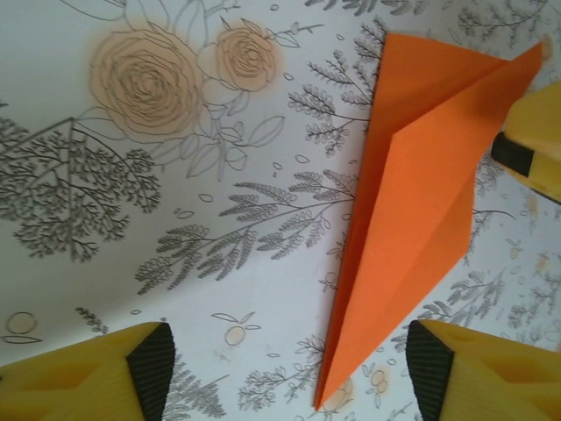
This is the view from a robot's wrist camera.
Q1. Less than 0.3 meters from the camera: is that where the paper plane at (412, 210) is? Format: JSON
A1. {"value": true}

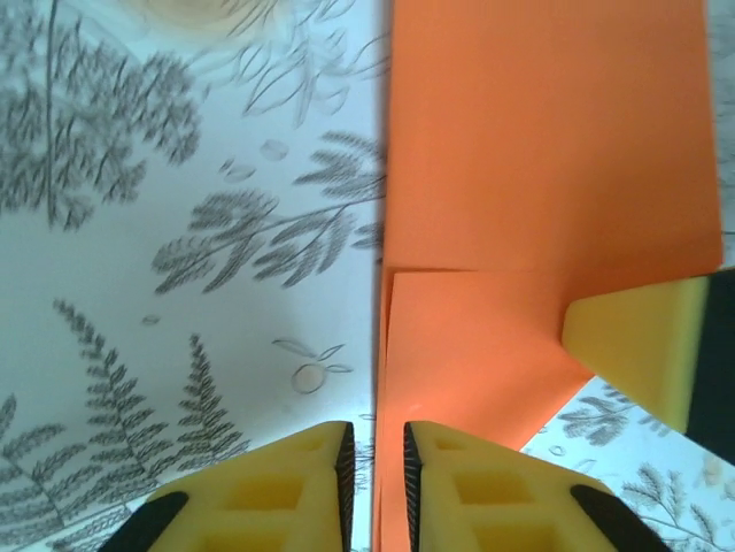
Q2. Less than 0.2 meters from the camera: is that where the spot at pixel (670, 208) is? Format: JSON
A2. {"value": true}

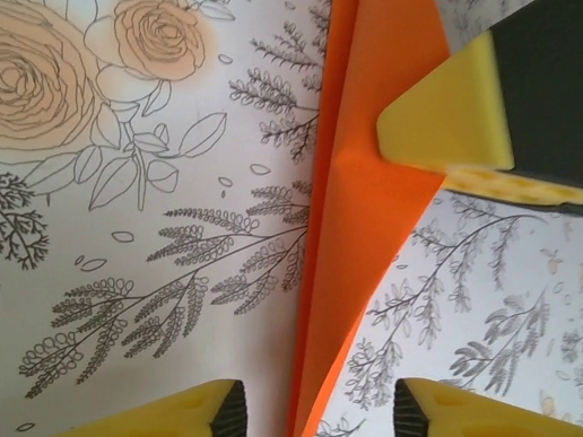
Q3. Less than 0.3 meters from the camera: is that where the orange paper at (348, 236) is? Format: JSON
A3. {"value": true}

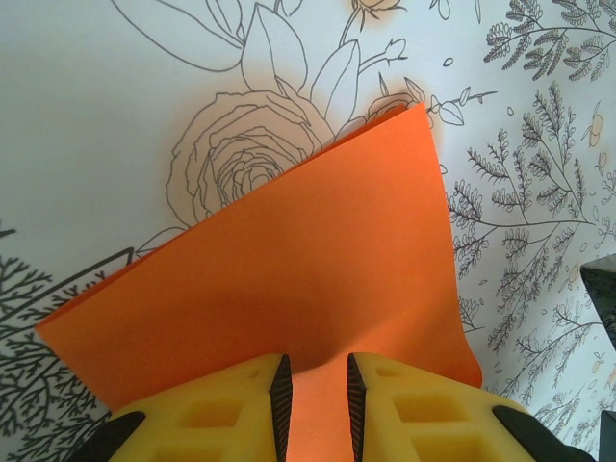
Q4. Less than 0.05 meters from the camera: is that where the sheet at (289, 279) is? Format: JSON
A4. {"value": false}

